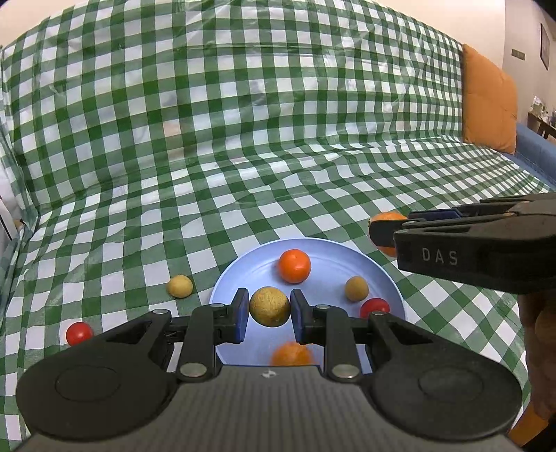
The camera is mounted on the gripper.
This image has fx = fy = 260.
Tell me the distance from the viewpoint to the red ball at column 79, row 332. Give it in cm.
20 centimetres
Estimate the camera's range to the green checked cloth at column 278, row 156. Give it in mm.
516 millimetres
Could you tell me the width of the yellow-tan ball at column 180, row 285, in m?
0.03 metres
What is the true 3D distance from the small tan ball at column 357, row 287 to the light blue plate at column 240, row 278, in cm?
13 centimetres
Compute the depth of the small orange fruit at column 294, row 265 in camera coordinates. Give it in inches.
11 inches
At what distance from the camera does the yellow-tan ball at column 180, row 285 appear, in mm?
271 millimetres
